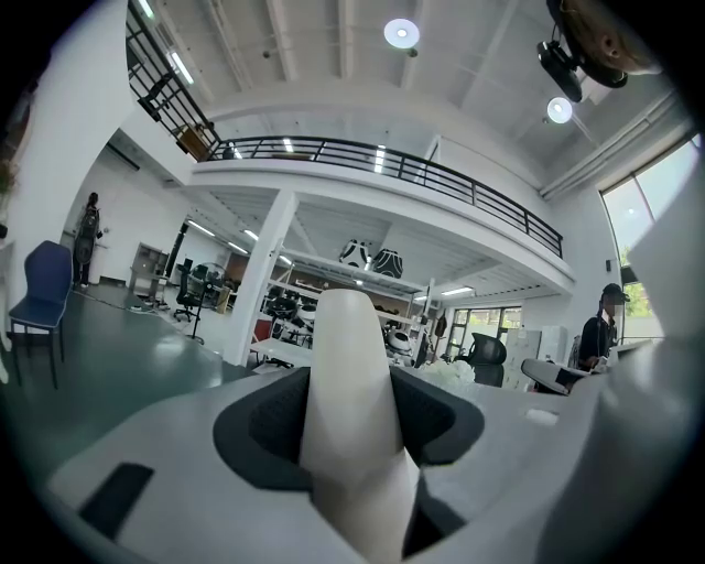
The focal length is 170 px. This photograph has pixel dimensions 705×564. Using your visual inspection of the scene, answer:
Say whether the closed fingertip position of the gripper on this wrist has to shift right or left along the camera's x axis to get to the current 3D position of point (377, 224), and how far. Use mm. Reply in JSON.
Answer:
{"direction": "right", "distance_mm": 446}

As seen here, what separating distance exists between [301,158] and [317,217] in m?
1.099

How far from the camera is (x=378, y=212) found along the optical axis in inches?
77.50

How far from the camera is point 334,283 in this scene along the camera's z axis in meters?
6.803

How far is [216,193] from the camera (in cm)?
280.0

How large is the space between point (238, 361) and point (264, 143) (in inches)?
143.13

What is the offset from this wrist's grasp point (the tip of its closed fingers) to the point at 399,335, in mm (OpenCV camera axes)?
(584, 571, 1816)

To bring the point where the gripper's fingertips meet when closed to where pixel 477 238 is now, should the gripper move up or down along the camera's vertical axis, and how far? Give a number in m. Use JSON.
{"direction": "up", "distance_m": 0.646}

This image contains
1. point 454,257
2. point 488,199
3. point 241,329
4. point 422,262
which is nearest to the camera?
point 241,329

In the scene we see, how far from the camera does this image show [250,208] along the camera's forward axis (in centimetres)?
327.9

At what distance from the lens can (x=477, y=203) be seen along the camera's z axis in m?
2.173

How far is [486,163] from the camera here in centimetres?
239.5

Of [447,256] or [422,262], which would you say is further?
[422,262]

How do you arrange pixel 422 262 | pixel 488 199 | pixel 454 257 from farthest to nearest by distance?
pixel 422 262, pixel 454 257, pixel 488 199

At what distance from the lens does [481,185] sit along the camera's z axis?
213.4cm

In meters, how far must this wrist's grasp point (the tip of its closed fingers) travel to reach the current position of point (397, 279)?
1.843

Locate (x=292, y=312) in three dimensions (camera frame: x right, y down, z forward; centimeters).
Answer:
(-69.6, 34.2, 193.0)

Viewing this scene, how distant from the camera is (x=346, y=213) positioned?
2634mm

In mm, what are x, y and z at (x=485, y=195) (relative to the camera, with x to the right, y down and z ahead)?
(2258, -1485, 2148)

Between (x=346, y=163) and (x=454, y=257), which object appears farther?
(x=454, y=257)

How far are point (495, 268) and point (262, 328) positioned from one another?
3828 millimetres

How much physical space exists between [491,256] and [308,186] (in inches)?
106.70

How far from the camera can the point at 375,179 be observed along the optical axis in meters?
1.857

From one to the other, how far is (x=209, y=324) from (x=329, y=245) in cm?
362.9

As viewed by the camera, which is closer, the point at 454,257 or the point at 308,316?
the point at 308,316

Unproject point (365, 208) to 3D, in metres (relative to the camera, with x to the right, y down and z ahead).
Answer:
(0.185, -0.945, 1.980)

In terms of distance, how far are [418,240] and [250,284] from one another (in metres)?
2.633
